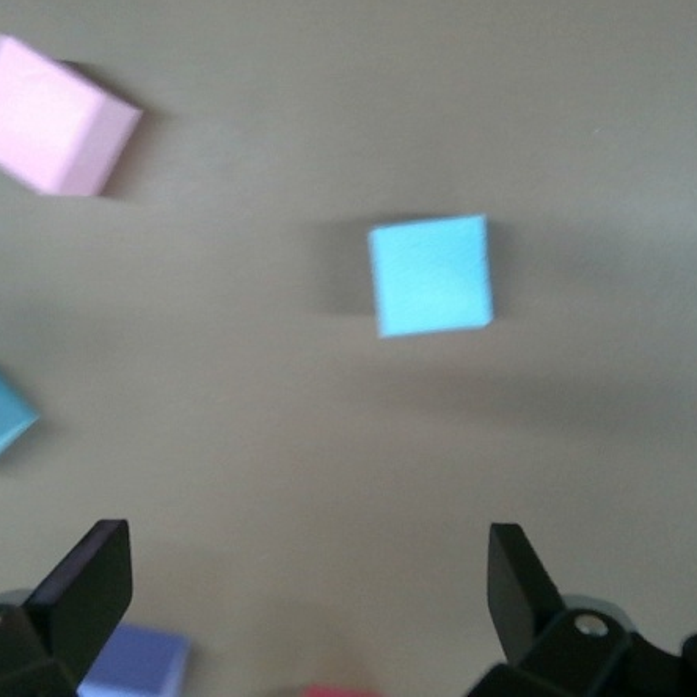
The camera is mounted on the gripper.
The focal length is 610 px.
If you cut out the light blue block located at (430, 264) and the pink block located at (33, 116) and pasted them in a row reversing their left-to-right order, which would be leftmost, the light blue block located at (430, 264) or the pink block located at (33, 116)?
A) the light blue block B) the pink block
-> A) the light blue block
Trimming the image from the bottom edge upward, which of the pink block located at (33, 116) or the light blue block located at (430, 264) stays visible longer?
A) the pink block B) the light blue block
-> A) the pink block
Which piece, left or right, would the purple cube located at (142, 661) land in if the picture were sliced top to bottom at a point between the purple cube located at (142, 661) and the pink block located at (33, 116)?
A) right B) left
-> A) right
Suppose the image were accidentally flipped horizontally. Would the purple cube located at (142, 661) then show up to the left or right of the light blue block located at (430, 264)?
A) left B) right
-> B) right
